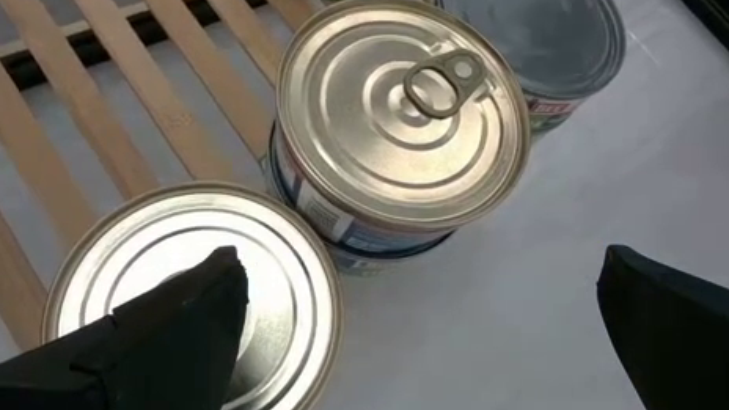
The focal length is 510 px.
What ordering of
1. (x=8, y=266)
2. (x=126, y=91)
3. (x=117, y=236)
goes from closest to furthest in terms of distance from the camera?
(x=117, y=236), (x=8, y=266), (x=126, y=91)

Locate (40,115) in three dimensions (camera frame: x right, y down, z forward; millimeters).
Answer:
(-135, -37, 212)

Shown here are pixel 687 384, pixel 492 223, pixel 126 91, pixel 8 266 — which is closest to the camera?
pixel 687 384

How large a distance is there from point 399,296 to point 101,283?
27.3cm

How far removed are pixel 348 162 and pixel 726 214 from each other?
515mm

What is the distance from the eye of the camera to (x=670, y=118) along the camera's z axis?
54.4 centimetres

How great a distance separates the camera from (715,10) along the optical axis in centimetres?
61.4

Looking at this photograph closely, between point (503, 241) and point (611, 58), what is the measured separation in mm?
245

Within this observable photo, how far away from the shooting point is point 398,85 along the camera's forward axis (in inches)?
6.73

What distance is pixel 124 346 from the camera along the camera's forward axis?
6.5cm

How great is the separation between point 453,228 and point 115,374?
0.12 metres

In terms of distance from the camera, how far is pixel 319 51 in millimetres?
168

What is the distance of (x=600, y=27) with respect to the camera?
21.8 cm

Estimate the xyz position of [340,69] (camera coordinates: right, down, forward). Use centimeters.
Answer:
(-0.8, -4.5, 16.7)

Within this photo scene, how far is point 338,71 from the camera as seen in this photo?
167 millimetres

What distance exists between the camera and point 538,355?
1.336 feet

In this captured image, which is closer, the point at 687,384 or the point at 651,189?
the point at 687,384

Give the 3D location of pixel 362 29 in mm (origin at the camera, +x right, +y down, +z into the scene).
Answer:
(-1, -61, 174)

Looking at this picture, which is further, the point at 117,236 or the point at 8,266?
the point at 8,266

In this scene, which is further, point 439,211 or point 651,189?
point 651,189

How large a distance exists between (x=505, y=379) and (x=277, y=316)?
28.5 cm

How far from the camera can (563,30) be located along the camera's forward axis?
213 mm

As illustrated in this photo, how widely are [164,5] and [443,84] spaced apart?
0.513 ft
